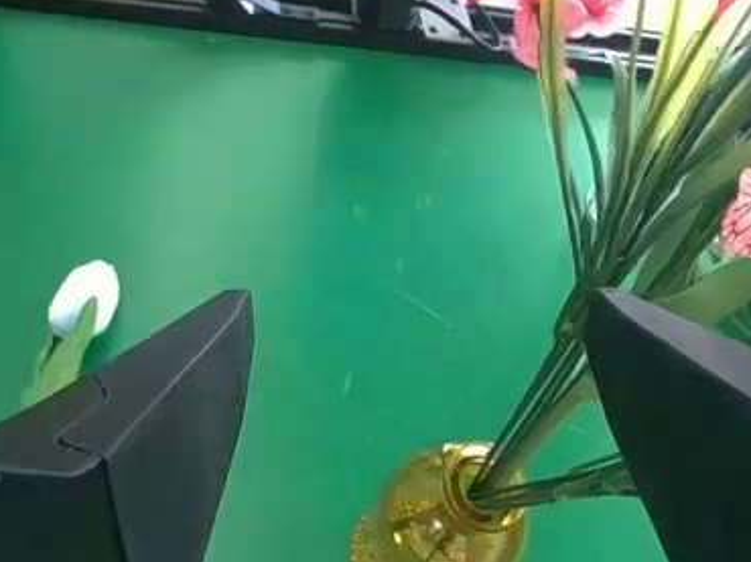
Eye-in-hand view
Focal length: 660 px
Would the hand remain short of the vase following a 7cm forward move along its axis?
yes

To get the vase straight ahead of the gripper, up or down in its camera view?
down

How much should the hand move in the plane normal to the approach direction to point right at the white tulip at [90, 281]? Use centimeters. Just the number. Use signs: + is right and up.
(-17.1, -11.2)

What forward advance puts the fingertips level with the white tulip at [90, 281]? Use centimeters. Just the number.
23.6

